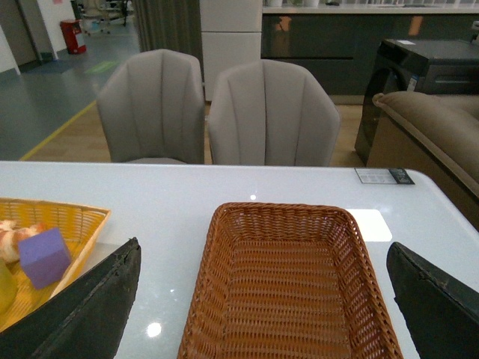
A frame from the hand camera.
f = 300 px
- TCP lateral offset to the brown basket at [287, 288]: 0.066 m to the right
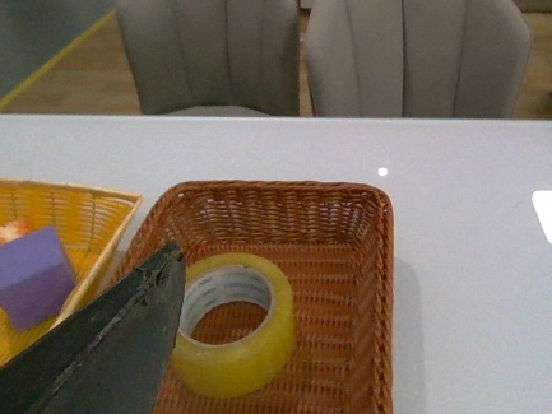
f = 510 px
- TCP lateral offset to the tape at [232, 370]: 0.101 m to the left
